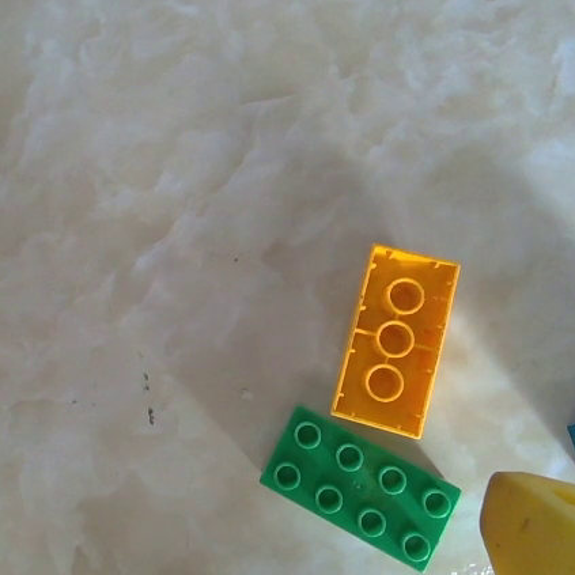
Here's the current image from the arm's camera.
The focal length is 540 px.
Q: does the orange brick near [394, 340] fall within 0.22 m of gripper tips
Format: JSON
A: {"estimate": true}
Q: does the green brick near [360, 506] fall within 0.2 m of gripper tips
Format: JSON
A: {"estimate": true}
